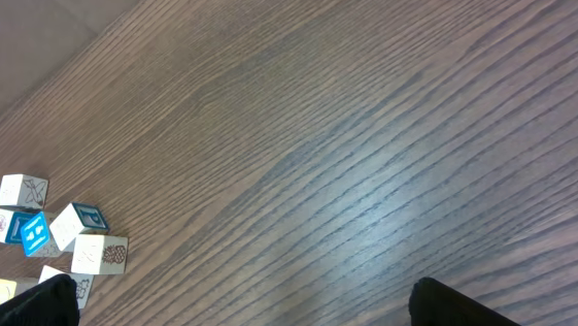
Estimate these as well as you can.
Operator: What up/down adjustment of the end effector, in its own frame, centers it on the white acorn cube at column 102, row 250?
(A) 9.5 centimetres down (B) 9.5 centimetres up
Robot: (A)
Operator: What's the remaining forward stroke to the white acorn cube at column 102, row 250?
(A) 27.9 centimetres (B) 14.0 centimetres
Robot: (B)
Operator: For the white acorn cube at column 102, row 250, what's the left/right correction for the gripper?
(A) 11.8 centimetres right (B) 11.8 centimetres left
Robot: (B)
